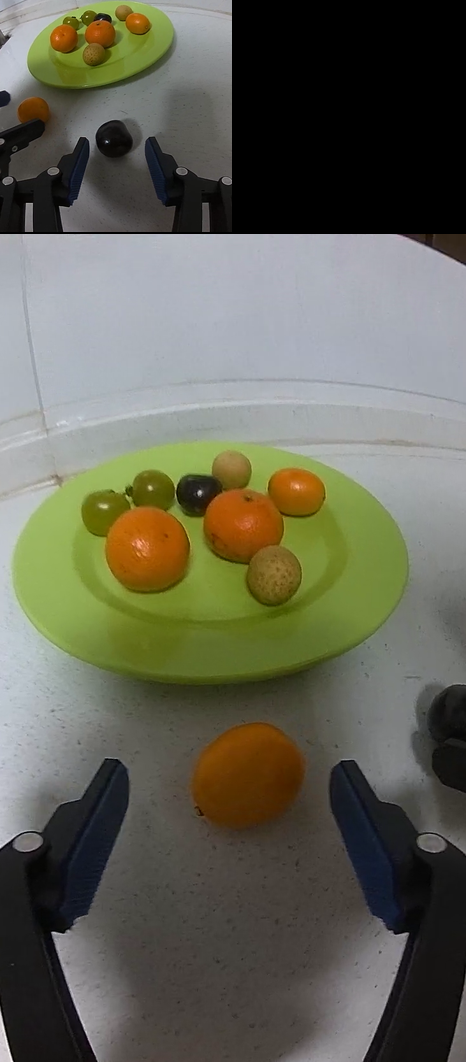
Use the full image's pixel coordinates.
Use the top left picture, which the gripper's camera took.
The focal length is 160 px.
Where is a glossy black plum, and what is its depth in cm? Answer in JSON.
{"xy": [114, 138], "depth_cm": 11.4}
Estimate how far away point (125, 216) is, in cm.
9.8
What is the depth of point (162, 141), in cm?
13.0
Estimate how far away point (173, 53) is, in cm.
19.0
